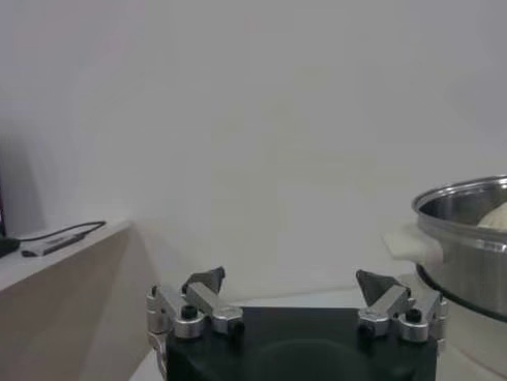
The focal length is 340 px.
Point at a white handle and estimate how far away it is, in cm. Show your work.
Pixel: (412, 246)
Edge pixels: (385, 243), (439, 243)
Size in pixels = 439 - 385 = 54 px
Real size ≈ 5.0 cm
Distance = focal length × real size / size in pixels = 340 × 5.0 / 54 = 31.5 cm
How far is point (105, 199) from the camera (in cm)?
71.3
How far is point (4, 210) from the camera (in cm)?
73.4
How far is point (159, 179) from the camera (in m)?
0.696
